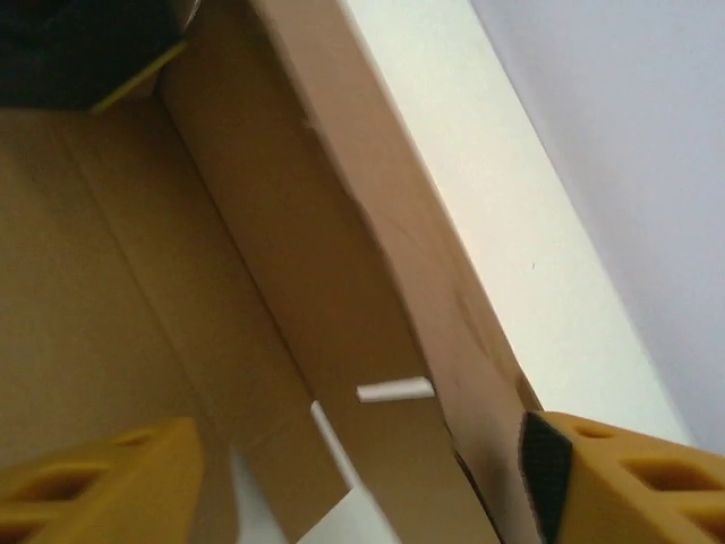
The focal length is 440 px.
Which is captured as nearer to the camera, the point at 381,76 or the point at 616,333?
the point at 381,76

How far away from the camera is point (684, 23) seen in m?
0.338

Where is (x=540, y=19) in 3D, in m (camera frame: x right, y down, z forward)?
(0.157, -0.224, 0.390)

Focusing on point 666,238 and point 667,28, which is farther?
point 666,238

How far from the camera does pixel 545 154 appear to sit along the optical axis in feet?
1.395

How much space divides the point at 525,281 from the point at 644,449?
28.3cm

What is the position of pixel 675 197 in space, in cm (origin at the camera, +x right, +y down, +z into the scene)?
(28.4, -6.7, 40.0)

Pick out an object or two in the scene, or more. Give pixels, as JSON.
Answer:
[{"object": "raised cardboard wall", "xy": [341, 227]}]

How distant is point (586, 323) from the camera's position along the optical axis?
39.9cm

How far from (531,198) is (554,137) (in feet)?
0.311

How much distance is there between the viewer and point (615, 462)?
0.069 meters

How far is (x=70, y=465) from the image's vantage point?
7.1cm

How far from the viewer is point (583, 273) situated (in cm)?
42.2

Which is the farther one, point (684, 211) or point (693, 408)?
point (693, 408)

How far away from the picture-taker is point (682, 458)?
0.071 metres

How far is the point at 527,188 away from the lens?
15.03 inches

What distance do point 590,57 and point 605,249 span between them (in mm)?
190

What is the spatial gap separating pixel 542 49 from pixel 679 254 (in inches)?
9.24
